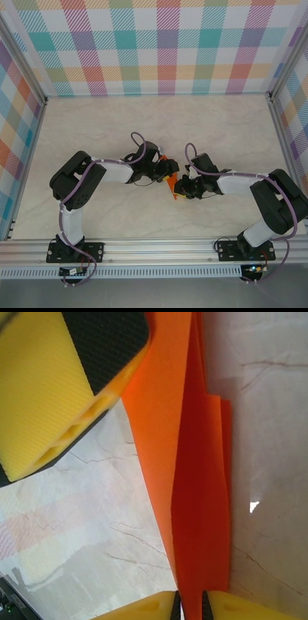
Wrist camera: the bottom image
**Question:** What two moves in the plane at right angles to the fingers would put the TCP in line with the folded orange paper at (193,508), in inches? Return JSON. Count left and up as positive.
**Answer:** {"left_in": 0.0, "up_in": 1.2}

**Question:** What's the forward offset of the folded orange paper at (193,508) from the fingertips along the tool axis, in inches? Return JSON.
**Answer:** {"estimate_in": 0.4}

